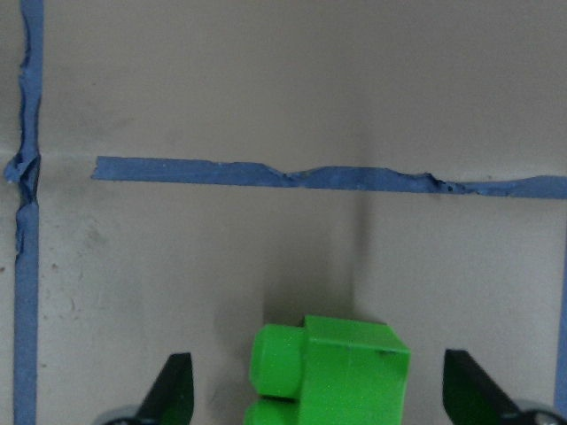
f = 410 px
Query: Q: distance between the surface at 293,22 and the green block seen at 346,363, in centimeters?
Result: The Euclidean distance from the surface at 293,22 to the green block seen at 346,363 measures 14.1 centimeters.
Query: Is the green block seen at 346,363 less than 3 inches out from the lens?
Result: no
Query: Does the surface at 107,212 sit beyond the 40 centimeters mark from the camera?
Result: no
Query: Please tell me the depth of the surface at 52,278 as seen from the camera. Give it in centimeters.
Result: The surface at 52,278 appears at a camera distance of 18.0 centimeters.
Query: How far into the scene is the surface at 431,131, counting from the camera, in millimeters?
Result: The surface at 431,131 lies at roughly 181 millimeters from the camera.
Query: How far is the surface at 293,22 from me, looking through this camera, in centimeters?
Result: From the viewpoint of this photo, the surface at 293,22 is 17.7 centimeters away.
